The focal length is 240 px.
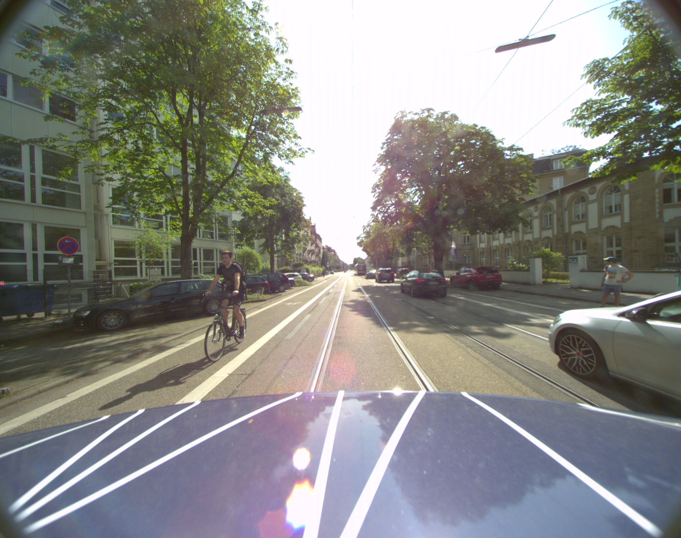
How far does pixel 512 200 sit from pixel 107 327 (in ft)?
79.1

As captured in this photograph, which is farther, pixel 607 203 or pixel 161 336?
pixel 607 203

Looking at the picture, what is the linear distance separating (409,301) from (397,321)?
4.52 metres

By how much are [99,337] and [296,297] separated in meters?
9.47

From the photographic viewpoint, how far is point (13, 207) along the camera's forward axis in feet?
35.1

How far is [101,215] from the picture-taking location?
1611cm

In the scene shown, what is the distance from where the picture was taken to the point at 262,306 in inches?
471

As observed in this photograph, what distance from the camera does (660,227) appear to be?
15.1 metres

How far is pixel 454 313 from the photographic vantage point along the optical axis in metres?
8.64

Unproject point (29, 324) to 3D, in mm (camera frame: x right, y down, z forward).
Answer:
(-11391, 1925, 8727)

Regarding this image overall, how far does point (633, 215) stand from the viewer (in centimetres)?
1583

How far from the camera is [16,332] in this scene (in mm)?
7691

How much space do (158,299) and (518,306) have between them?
13.6 meters

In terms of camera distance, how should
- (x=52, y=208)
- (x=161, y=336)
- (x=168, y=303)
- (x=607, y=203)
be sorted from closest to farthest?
(x=161, y=336) → (x=168, y=303) → (x=52, y=208) → (x=607, y=203)

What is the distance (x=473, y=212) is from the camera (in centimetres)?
2246

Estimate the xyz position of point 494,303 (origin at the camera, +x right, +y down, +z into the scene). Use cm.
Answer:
(707, 145, 1110)

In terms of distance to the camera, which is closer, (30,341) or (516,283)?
(30,341)

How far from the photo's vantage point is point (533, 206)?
80.1ft

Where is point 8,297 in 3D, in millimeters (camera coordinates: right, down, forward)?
(-11791, 924, 8443)

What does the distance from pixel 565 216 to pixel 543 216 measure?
268 cm

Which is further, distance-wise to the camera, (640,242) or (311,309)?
(640,242)

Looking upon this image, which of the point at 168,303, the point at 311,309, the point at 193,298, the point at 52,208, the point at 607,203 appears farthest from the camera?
the point at 607,203

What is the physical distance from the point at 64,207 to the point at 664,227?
3468 cm
